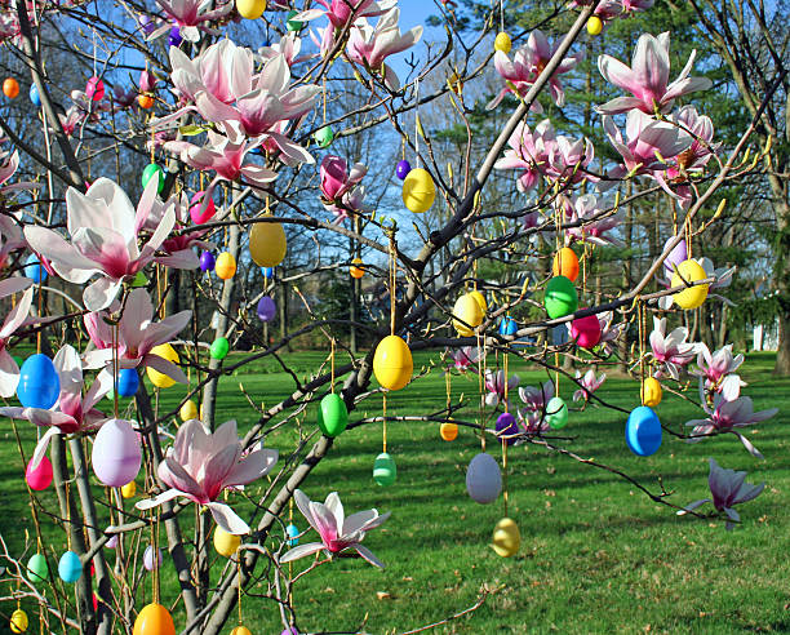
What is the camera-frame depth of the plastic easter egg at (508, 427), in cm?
190.1
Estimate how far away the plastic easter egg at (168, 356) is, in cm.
139.1
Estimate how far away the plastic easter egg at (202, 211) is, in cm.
112.2
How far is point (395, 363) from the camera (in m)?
1.134
